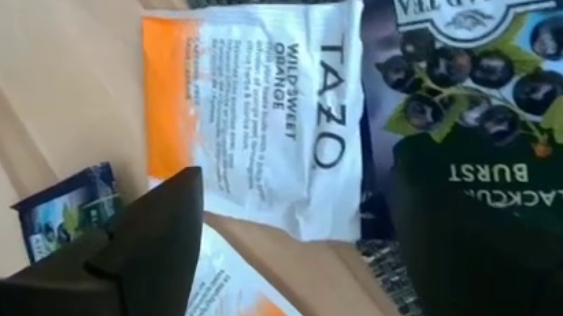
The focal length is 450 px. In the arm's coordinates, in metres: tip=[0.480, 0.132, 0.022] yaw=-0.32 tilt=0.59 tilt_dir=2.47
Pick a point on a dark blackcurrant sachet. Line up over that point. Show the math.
Dark blackcurrant sachet: pixel (500, 52)
Where the gripper would land: (323, 170)
Gap right in the picture ≈ 0.039 m
Gap up in the picture ≈ 0.032 m
Picture right, in the arm's axes = (cos(yaw), sin(yaw)) = (cos(-0.32), sin(-0.32)) = (0.949, -0.315)
Picture up, in the arm's axes = (-sin(yaw), cos(yaw)) = (0.315, 0.949)
Move = gap right × picture right + gap up × picture up = 0.039 × (0.949, -0.315) + 0.032 × (0.315, 0.949) = (0.047, 0.018) m
New position = tip + move = (0.480, 0.132) + (0.047, 0.018) = (0.527, 0.150) m
Distance to move = √(0.047² + 0.018²) = 0.050 m
Lined up before moving (within 0.02 m)? 0.050 ≥ 0.02, so no
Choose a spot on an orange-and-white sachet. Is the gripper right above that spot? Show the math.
Orange-and-white sachet: pixel (254, 121)
Where the gripper would land: (323, 170)
Gap right in the picture ≈ -0.022 m
Gap up in the picture ≈ 0.010 m
Picture right, in the arm's axes = (cos(yaw), sin(yaw)) = (cos(-0.32), sin(-0.32)) = (0.949, -0.315)
Picture up, in the arm's axes = (-sin(yaw), cos(yaw)) = (0.315, 0.949)
Move = gap right × picture right + gap up × picture up = -0.022 × (0.949, -0.315) + 0.010 × (0.315, 0.949) = (-0.018, 0.016) m
New position = tip + move = (0.480, 0.132) + (-0.018, 0.016) = (0.462, 0.148) m
Distance to move = √((-0.018)² + 0.016²) = 0.024 m
Lined up (within 0.02 m)? 0.024 ≥ 0.02, so no
